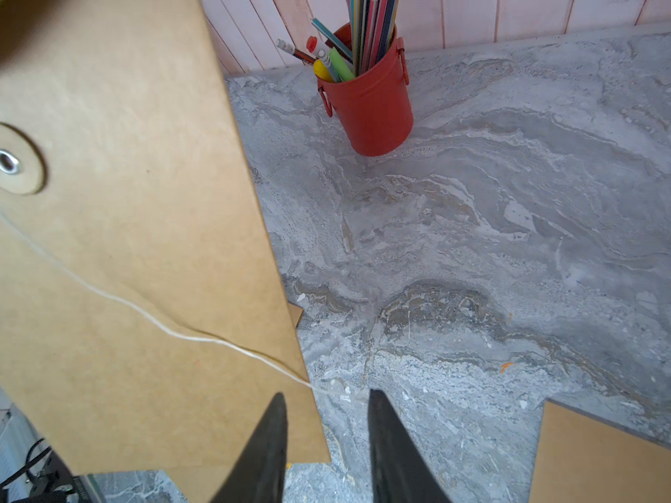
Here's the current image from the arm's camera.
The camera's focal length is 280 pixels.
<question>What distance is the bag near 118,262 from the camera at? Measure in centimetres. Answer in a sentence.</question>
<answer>The z-distance from the camera to the bag near 118,262 is 11.4 centimeters.</answer>
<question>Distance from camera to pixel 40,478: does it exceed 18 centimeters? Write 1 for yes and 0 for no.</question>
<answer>1</answer>
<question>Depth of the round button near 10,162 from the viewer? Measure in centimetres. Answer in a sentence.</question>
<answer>The image puts the round button near 10,162 at a depth of 9.9 centimeters.</answer>
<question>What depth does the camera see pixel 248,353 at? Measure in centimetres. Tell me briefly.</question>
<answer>The z-distance from the camera to pixel 248,353 is 12.6 centimeters.</answer>
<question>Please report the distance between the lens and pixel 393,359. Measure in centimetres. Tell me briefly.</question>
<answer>Looking through the camera, pixel 393,359 is about 28.8 centimeters away.</answer>
